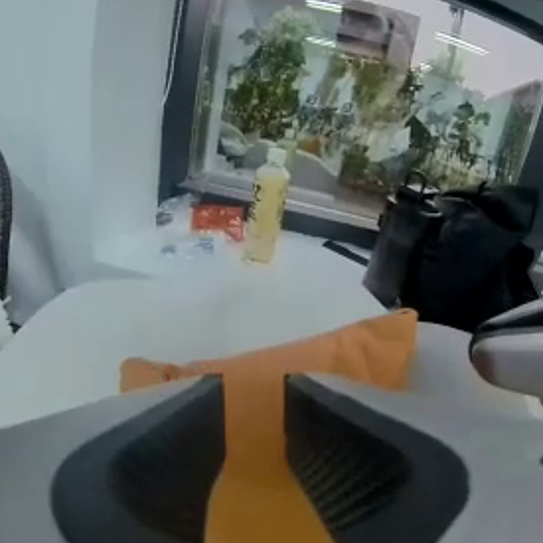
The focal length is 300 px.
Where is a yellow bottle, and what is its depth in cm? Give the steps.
Location: (269, 204)
Endpoints: (257, 263), (278, 146)
Apparent size = √((278 − 257)² + (263 − 146)²) = 119 px
Physical size ≈ 21.5 cm
Depth = focal length × physical size ÷ apparent size = 300 × 21.5 ÷ 119 = 54.2 cm
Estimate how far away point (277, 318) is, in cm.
28.3
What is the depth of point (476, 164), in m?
0.669
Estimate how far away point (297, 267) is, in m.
0.582
